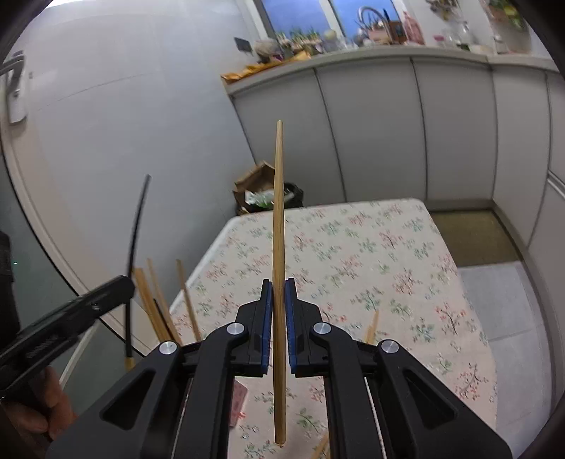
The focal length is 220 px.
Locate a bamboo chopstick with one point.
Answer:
(278,230)

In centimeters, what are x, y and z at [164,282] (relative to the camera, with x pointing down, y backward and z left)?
(14.3, -56.6, 33.4)

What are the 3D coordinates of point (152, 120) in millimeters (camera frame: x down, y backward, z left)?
(-341, -510, 381)

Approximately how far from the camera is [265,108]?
0.849 meters

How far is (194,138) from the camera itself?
2.230 feet

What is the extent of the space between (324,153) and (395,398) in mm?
956

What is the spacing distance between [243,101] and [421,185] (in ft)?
2.948

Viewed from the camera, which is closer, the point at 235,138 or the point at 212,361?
the point at 212,361

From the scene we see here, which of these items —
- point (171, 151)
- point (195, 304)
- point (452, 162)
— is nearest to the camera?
point (195, 304)

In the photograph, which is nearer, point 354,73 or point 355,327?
point 355,327

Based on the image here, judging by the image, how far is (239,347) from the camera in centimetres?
7.1

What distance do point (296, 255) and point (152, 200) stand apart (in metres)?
0.427

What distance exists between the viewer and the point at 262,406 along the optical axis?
0.232 m

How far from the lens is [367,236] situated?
451 millimetres

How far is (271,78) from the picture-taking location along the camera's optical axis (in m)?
0.734

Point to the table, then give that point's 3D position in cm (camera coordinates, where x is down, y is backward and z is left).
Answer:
[406,247], at (2.8, -38.4, -25.8)

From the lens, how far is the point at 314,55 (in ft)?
3.372

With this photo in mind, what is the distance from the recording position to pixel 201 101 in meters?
0.689

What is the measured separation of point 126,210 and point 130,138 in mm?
202
